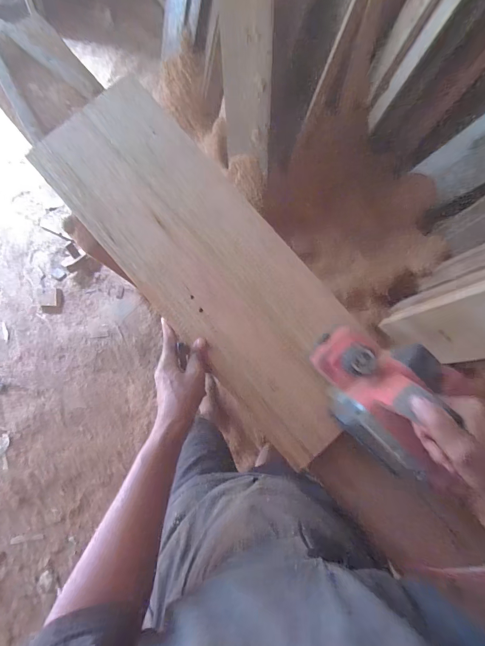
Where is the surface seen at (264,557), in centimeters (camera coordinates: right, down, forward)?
(2.4, 25.1, 35.2)

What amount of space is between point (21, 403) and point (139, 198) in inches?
41.73

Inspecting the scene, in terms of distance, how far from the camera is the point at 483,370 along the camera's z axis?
1.096 meters

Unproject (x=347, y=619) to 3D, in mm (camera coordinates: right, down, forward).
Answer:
(81, 229, 254)

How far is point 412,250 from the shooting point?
1023 millimetres

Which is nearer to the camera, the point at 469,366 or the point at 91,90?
the point at 91,90

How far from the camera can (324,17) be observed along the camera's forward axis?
710 millimetres

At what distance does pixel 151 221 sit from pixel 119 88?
0.729 ft

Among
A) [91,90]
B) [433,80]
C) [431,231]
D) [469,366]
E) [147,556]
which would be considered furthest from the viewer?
[469,366]

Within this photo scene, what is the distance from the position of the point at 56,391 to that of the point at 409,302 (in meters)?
1.273

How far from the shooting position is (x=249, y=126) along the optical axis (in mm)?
886

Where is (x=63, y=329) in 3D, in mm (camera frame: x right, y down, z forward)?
(-672, 23, 1238)

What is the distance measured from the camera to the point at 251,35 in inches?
29.04

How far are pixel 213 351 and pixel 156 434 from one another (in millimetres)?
147

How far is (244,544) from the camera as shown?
38.3 centimetres

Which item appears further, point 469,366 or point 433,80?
point 469,366

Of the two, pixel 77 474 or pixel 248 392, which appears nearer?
pixel 248 392

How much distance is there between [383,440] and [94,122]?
2.075ft

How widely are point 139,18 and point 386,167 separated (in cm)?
106.3

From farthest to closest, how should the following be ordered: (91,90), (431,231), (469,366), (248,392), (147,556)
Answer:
1. (469,366)
2. (431,231)
3. (91,90)
4. (248,392)
5. (147,556)

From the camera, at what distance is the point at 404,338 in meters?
1.062

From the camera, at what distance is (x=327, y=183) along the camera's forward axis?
100.1cm

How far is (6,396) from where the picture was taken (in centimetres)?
120.5
